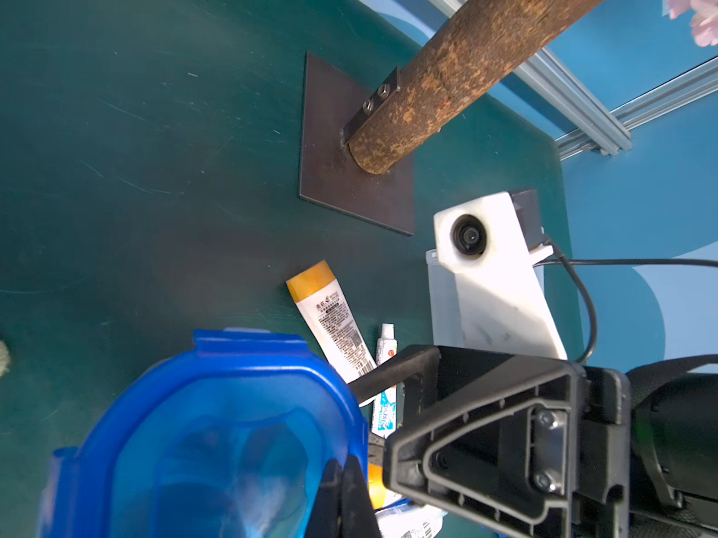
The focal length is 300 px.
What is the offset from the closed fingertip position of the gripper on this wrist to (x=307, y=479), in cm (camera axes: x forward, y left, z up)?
(0.6, 1.2, -0.9)

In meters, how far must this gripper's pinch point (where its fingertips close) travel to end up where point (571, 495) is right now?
0.091

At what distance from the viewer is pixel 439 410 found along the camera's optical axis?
4.54 inches

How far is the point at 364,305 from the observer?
0.286 meters

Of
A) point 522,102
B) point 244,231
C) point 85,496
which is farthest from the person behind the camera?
point 522,102

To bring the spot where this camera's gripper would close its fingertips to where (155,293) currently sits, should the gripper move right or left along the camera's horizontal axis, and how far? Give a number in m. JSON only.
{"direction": "left", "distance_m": 0.128}

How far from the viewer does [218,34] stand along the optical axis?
24.7cm

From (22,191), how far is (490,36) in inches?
11.13

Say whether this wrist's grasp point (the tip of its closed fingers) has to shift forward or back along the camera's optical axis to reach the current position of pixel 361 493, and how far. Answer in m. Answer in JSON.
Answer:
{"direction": "back", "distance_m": 0.018}

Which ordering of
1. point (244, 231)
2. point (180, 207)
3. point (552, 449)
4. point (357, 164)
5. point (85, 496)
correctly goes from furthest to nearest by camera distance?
1. point (357, 164)
2. point (244, 231)
3. point (180, 207)
4. point (552, 449)
5. point (85, 496)

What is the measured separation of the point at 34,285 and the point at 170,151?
4.34 inches

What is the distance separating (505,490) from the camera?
0.109 metres

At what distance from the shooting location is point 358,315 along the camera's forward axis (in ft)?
0.921

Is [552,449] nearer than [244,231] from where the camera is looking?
Yes

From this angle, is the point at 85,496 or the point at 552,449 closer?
the point at 85,496

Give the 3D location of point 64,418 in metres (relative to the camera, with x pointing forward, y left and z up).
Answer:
(0.152, 0.164, -0.078)

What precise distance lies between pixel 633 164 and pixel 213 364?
2.455 ft

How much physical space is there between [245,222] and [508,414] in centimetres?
20.5

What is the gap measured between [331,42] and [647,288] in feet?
2.027

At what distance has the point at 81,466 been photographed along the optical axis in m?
0.062

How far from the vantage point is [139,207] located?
0.192 metres

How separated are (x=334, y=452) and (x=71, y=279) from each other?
0.180 metres

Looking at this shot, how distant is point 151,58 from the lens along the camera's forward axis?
214 millimetres

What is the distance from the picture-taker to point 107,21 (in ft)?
0.662

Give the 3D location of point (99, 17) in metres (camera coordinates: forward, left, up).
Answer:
(0.200, 0.170, 0.153)

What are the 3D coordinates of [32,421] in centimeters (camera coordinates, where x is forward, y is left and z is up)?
(14.4, 17.5, -7.5)

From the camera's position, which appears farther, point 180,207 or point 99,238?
point 180,207
